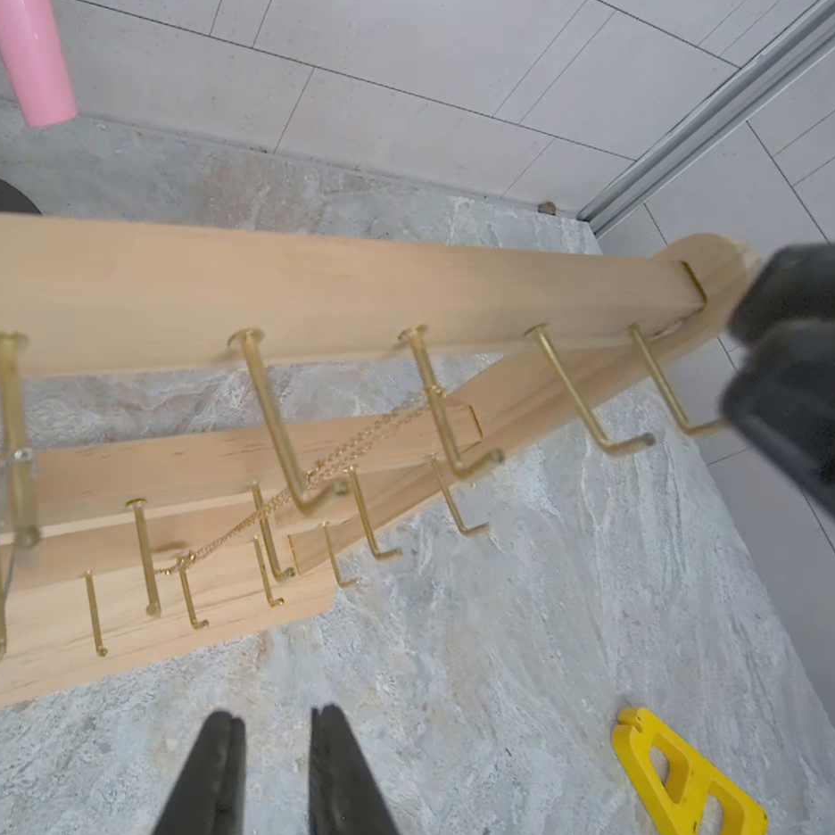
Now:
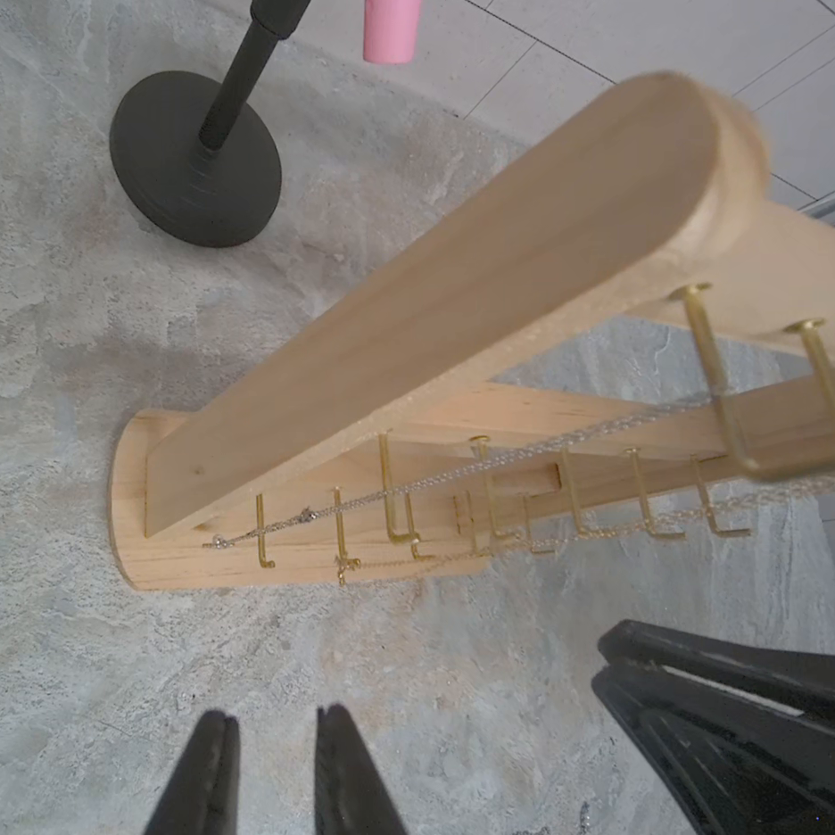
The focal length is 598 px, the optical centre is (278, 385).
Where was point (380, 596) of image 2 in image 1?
[217, 663]
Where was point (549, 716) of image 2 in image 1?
[432, 746]
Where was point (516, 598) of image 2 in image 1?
[379, 626]
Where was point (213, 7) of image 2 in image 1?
out of view
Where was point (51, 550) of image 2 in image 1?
out of view
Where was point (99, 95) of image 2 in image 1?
out of view
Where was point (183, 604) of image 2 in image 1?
out of view
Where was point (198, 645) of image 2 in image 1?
out of view
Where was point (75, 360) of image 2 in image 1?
out of view
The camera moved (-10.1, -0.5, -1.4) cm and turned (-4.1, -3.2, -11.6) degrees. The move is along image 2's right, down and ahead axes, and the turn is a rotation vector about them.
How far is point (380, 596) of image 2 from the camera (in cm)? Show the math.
Same point in image 1: (217, 663)
Lens distortion: small, but non-square pixels can throw off triangulation
Estimated depth ≈ 35.5 cm
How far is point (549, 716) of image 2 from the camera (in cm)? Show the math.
Same point in image 1: (432, 746)
Lens distortion: small, but non-square pixels can throw off triangulation
Estimated depth ≈ 38.5 cm
